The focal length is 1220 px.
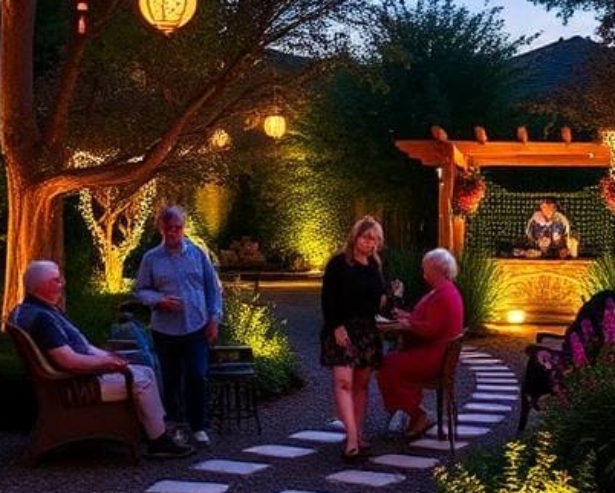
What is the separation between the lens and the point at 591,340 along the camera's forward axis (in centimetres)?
707

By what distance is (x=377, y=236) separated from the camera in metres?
7.40

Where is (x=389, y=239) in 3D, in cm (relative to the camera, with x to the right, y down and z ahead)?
(162, -14, 2418)

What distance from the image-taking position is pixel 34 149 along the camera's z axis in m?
9.78

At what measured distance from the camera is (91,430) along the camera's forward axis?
7.02m

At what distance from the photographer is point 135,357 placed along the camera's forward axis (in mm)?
7743

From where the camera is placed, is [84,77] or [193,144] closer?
[193,144]

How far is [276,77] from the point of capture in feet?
42.3

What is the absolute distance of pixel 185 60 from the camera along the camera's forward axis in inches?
477

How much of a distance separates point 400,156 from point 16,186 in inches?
579

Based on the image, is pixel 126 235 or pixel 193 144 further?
pixel 126 235

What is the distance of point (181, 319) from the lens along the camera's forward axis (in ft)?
25.2

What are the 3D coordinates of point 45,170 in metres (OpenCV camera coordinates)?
(-2.08, -0.60, 9.73)

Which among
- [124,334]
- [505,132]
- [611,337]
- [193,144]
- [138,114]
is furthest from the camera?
[505,132]

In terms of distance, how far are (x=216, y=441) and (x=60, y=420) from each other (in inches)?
47.6

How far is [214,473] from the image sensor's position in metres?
6.84

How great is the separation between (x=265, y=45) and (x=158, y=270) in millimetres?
3734

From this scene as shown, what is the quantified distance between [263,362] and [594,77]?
25.4 ft

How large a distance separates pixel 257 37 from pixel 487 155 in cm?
659

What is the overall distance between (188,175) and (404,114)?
7.23 metres

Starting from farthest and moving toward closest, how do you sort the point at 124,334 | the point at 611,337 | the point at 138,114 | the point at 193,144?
the point at 138,114 > the point at 193,144 > the point at 124,334 > the point at 611,337

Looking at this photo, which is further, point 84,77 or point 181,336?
point 84,77

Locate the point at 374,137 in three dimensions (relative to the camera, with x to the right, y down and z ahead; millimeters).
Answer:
(1299, -2136, 23791)
